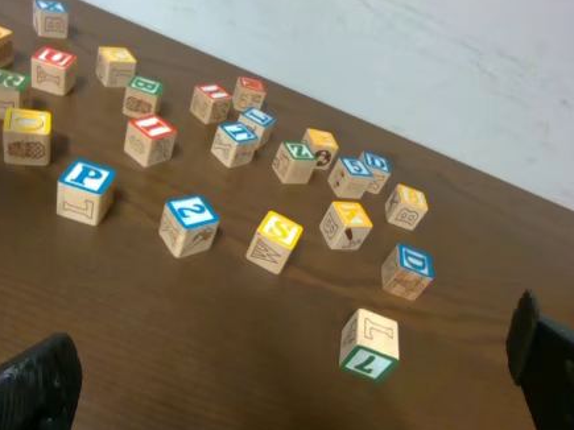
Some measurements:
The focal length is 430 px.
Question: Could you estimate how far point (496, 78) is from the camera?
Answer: 54.5 cm

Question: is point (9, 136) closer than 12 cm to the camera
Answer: no

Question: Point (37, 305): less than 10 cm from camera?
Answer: no

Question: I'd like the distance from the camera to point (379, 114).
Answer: 60.1 cm

